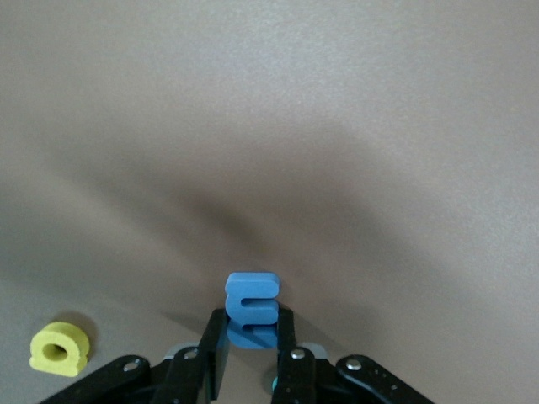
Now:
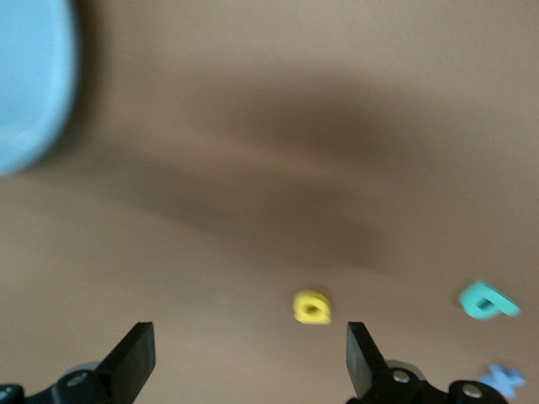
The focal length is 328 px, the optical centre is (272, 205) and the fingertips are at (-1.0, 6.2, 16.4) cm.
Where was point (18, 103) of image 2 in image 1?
out of view
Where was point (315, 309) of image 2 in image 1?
[62, 351]
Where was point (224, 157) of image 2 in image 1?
out of view
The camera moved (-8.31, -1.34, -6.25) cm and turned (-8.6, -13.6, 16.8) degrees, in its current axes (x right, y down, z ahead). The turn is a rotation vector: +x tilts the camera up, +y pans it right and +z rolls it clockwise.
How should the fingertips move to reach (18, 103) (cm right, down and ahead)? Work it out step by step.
In image 1: out of view, so can't triangulate
Estimated depth ~ 19.9 cm
Right of the camera ~ -15.6 cm
Down from the camera ~ -6.3 cm
From the fingertips = (right, down, depth) - fingertips = (-15.6, -6.3, 19.9) - (-1.0, 6.2, 16.4) = (-14.6, -12.5, 3.5) cm
If I closed now, would that point be between the fingertips? no
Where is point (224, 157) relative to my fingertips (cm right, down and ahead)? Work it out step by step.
In image 1: out of view, so can't triangulate
Estimated depth ~ 20.7 cm
Right of the camera = (x - centre x) * depth / focal length = (224 - 272) * 20.7 / 328 = -3.0 cm
Down from the camera = (y - centre y) * depth / focal length = (157 - 205) * 20.7 / 328 = -3.0 cm
From the fingertips = (right, down, depth) - fingertips = (-3.0, -3.0, 20.7) - (-1.0, 6.2, 16.4) = (-2.0, -9.2, 4.3) cm
If I closed now, would that point be between the fingertips? no
